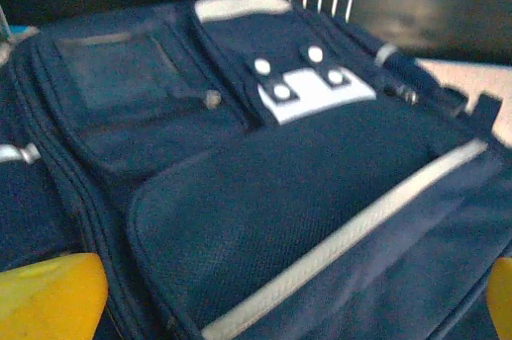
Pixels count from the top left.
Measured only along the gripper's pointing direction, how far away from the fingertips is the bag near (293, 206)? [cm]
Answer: I'd say 11 centimeters.
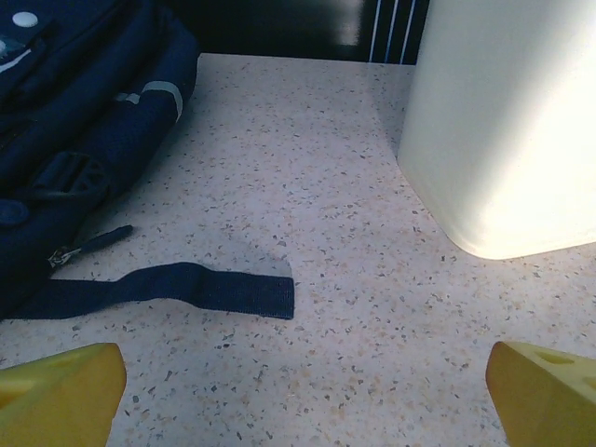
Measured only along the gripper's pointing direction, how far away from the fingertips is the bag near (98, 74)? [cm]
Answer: I'd say 19 centimeters.
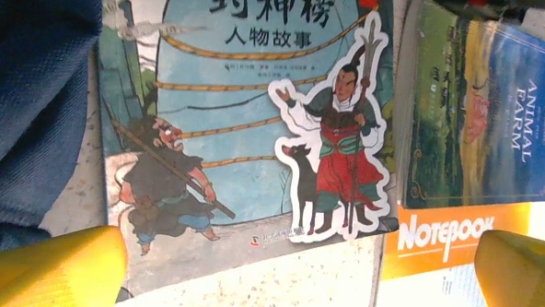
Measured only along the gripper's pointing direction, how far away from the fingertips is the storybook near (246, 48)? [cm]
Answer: I'd say 12 centimeters.
